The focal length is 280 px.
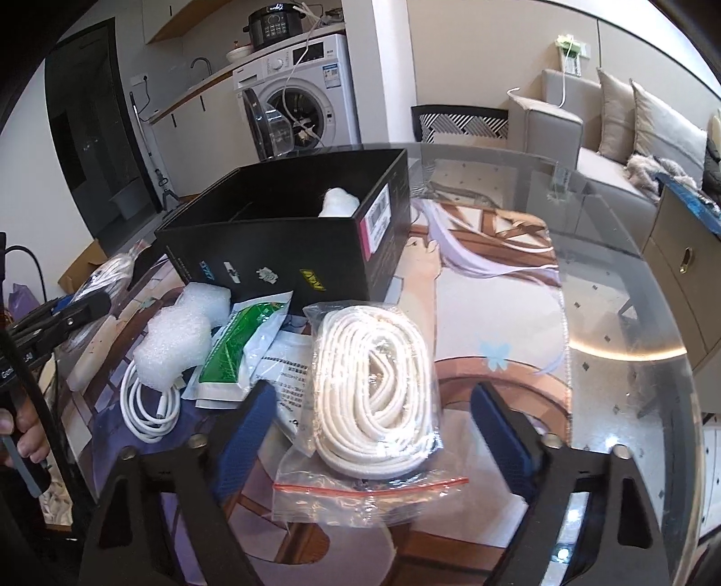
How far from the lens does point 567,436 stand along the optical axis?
0.104 m

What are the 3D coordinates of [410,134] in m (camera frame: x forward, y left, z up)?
(1.231, -0.193, 0.938)

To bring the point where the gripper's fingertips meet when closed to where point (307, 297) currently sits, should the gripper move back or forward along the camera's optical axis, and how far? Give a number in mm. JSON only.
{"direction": "forward", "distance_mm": 34}

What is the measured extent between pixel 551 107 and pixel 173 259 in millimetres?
1126

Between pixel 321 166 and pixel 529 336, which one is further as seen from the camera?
pixel 321 166

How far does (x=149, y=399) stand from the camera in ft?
0.479

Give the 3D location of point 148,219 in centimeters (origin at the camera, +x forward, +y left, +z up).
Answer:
(168.9, 193.0, 79.5)

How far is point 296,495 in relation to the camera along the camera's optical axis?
87mm

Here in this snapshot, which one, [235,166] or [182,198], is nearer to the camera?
[235,166]

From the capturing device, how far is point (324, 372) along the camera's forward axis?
11.5 cm

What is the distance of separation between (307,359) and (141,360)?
96mm

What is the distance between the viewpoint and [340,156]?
0.660 feet

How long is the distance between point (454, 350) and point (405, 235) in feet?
0.370

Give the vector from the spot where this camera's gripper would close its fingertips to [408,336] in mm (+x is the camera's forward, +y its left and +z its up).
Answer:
(2, -16, 25)

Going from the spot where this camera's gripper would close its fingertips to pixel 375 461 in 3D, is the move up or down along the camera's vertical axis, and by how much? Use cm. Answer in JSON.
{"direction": "down", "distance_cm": 2.0}

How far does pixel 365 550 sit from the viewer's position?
86 mm

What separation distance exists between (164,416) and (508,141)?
60.40 inches

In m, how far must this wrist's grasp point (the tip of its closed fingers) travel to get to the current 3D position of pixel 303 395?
0.037

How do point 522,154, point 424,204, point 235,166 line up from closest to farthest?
point 424,204, point 522,154, point 235,166

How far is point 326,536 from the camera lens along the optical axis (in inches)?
3.58

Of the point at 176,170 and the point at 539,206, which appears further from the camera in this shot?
the point at 176,170

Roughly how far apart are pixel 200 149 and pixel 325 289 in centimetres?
202.8

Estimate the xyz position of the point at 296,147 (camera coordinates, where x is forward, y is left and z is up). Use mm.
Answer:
(1109, 367, 781)

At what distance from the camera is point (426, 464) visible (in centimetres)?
10.8

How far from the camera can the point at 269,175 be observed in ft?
0.759

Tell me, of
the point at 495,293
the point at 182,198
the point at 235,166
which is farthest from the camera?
the point at 182,198

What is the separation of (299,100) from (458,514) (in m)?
1.368
